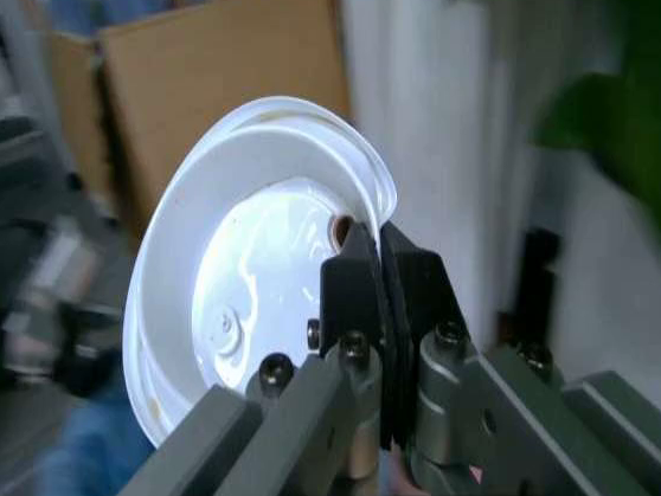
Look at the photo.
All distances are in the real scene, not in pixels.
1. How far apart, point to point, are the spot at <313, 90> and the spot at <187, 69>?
17.3 centimeters
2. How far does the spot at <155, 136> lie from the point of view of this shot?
46.1 centimeters
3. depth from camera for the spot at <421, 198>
55.7 centimeters
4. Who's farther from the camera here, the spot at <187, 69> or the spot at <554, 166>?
The spot at <554, 166>
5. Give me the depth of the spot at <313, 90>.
55.5 centimeters
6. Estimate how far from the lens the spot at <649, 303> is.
34.0 centimeters
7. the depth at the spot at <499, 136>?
52.6 centimeters
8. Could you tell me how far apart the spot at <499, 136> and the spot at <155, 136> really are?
45.0 centimeters
